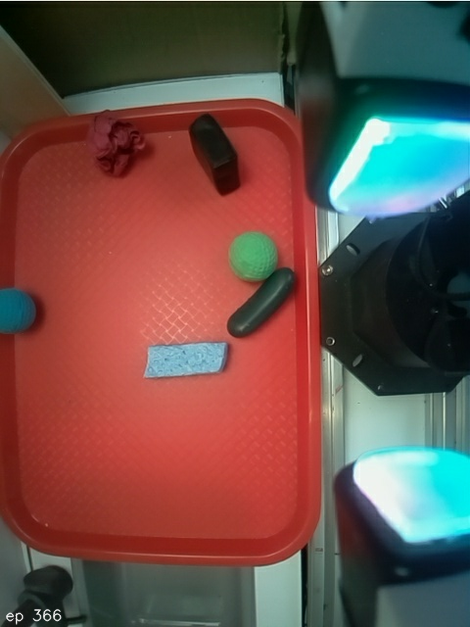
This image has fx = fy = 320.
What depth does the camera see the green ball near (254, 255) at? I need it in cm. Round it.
26 centimeters
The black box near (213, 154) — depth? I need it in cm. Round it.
25 centimeters
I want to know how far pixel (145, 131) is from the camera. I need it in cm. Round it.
30 centimeters
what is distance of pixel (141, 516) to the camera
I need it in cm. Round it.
29 centimeters
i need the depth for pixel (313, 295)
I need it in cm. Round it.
27 centimeters
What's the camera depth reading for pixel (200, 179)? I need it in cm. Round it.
30 centimeters
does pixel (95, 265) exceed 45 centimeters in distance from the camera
no
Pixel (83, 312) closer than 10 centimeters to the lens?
no
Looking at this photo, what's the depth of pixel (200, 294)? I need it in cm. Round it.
29 centimeters
